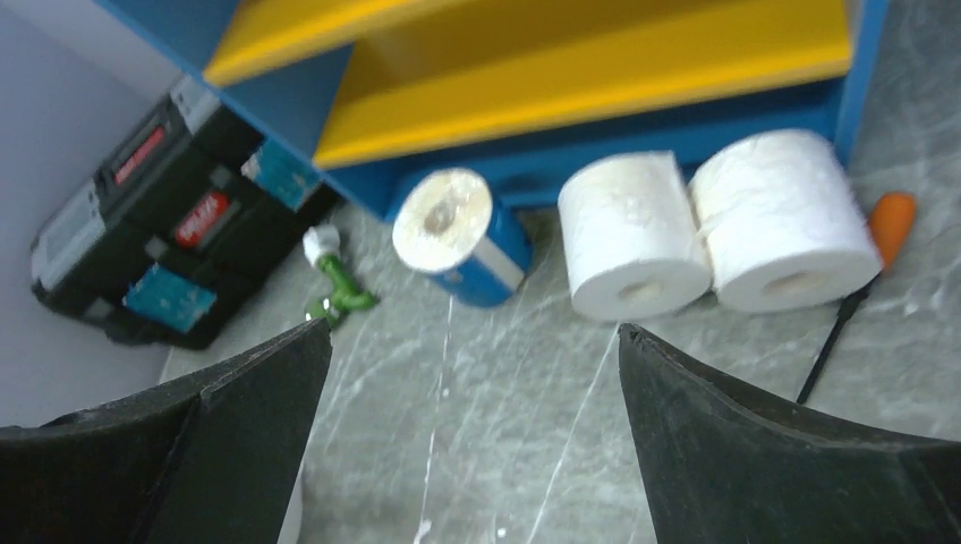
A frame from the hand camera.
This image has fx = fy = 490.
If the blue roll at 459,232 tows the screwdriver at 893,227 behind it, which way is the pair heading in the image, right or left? Left.
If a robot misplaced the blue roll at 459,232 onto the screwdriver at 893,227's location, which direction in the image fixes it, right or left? Left.
